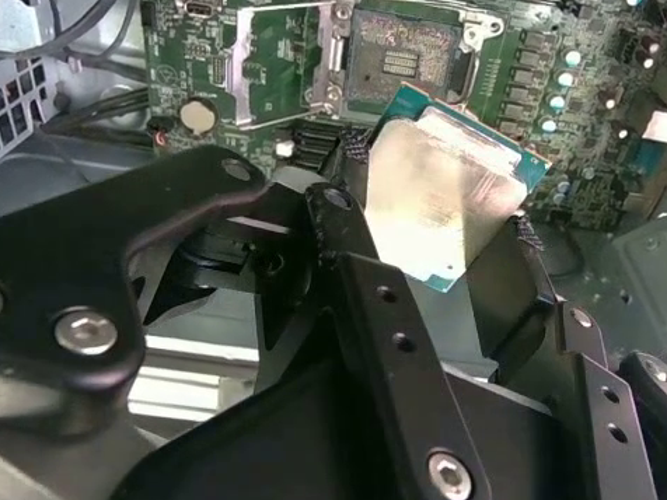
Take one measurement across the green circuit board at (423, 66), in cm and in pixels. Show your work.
True span ≈ 28.7 cm
Endpoints: (149, 66), (660, 66)
Span in pixels = 660 - 149 = 511 px
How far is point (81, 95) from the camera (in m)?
0.344
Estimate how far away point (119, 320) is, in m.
0.064
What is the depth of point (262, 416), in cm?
6.7
